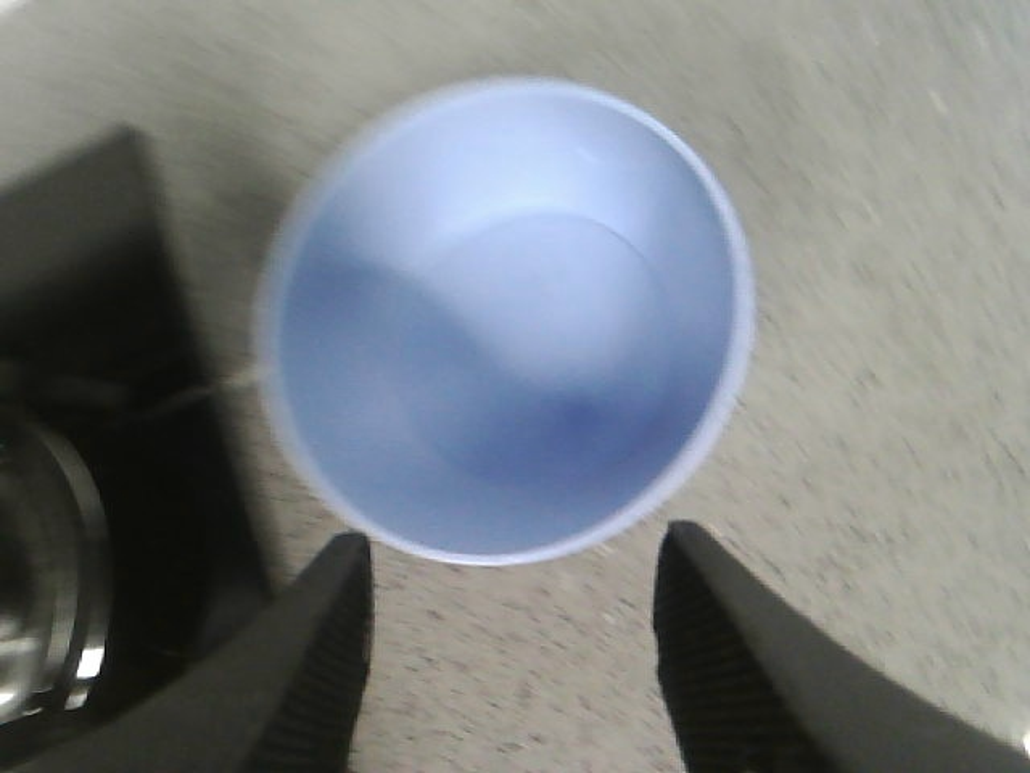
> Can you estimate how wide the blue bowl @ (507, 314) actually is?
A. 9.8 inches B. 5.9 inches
B.
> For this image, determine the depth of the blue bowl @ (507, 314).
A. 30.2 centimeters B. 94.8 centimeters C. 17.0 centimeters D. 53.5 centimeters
A.
